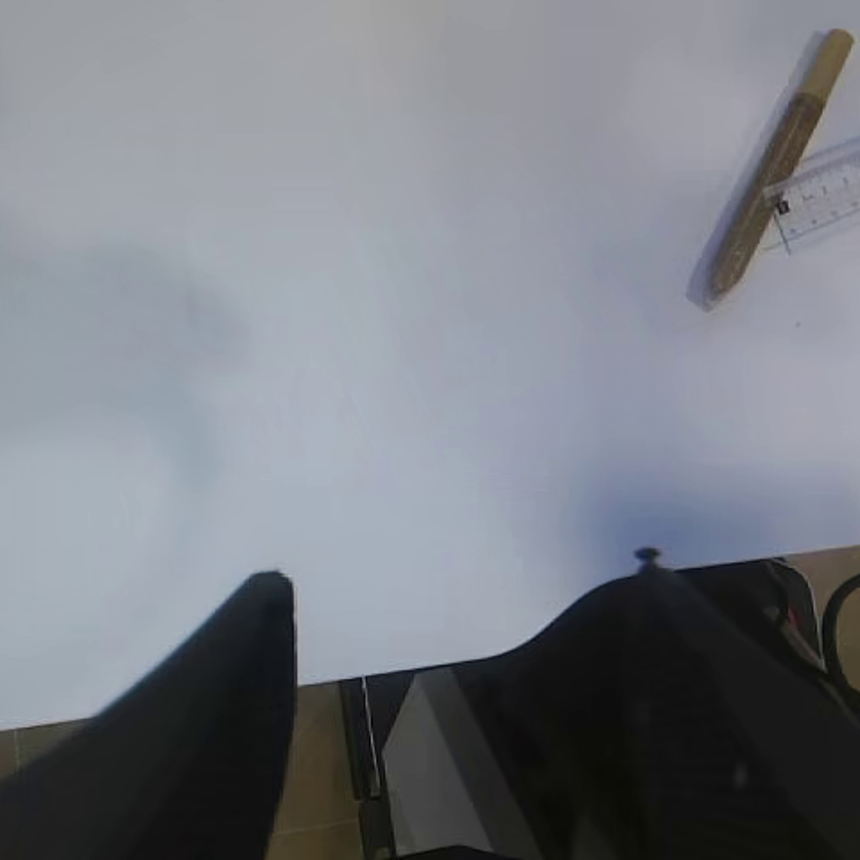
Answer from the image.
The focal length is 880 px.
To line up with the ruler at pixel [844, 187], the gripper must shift right.
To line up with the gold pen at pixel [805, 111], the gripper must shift right.
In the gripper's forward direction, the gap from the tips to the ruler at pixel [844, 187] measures 29 centimetres.
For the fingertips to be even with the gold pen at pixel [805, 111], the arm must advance 29 centimetres.
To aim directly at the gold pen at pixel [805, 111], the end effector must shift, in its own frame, up.
